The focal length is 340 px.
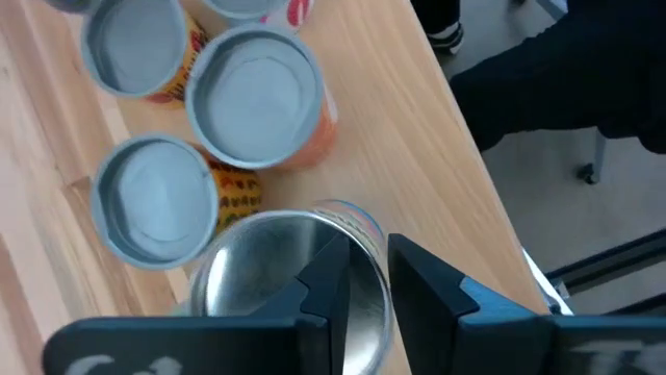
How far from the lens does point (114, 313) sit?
0.381 meters

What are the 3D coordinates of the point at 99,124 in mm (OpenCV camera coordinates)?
(-272, -76, 383)

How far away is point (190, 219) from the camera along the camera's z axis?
0.162 m

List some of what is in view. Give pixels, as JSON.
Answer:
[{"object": "end can", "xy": [281, 276]}]

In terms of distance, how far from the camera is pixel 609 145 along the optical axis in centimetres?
99.2

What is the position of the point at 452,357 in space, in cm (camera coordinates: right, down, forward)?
(2.1, 3.0, 6.0)

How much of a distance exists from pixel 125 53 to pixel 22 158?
0.323 m

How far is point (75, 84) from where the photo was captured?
1.270ft

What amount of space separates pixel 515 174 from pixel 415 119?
0.966m

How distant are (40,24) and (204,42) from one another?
34.5cm

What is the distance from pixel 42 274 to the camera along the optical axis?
392mm

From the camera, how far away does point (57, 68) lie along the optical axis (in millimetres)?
389

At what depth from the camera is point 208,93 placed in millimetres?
161

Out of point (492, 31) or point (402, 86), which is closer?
point (402, 86)

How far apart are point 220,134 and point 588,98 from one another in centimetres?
52.3

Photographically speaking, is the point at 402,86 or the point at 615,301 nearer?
the point at 402,86

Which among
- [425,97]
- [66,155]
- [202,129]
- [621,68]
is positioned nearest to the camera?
[202,129]

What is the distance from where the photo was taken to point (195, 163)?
160 mm
